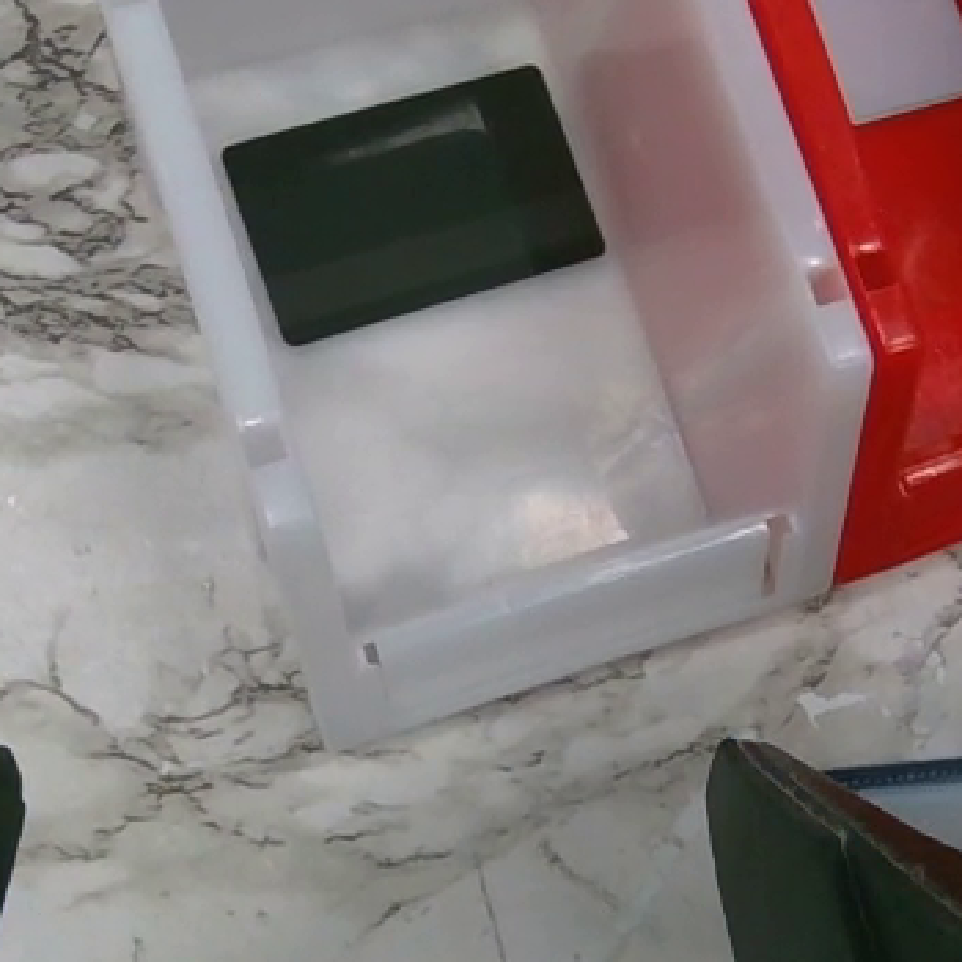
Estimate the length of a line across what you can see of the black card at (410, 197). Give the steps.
Physical size: about 5.3 cm
Opposite edges: (383, 106), (442, 303)
Apparent size = sqrt((442 - 383)^2 + (303 - 106)^2) = 206 px
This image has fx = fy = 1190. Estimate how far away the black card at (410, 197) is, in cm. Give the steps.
Distance = focal length * physical size / apparent size = 1190 * 5.3 / 206 = 30.6 cm
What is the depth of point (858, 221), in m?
0.227
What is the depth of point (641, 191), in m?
0.278
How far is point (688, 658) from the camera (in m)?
0.298
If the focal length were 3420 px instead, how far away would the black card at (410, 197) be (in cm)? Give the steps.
Distance = focal length * physical size / apparent size = 3420 * 5.3 / 206 = 88.0 cm
